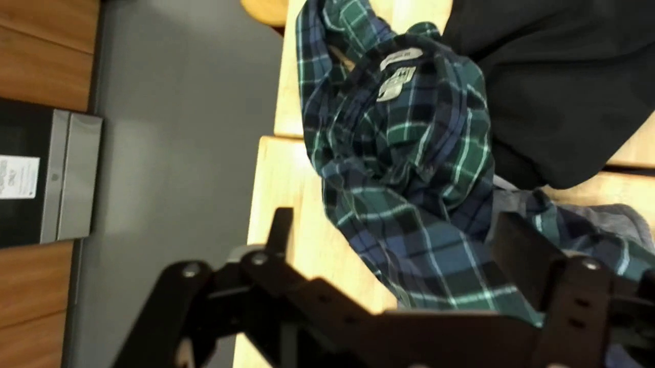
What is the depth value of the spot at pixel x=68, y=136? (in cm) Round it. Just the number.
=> 227
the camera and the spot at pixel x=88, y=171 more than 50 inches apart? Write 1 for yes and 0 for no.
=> 1
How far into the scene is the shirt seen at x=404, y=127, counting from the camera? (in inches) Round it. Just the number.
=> 15
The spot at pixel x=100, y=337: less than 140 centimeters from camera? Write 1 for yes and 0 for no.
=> 0
